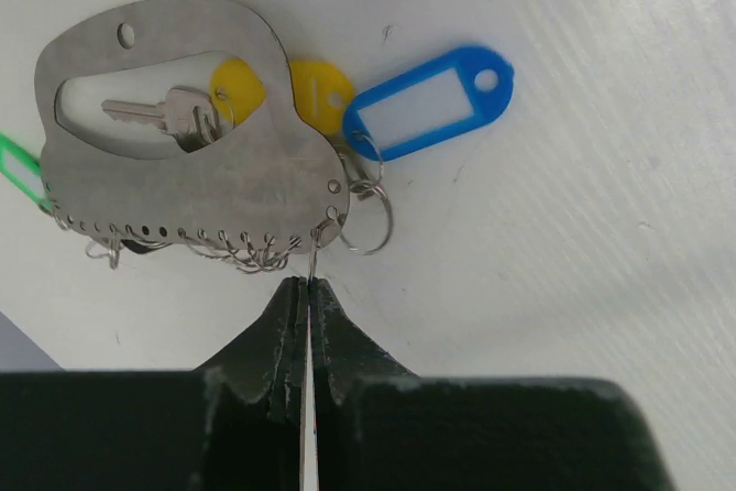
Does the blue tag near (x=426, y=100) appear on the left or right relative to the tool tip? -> right
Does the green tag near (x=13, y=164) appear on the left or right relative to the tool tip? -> left
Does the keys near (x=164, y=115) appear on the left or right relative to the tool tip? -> left
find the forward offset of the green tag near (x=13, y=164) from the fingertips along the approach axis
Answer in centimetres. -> 9.6 cm
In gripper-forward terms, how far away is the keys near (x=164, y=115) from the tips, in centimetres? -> 6.0 cm
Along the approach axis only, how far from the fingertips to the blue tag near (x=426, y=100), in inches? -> 1.3 in
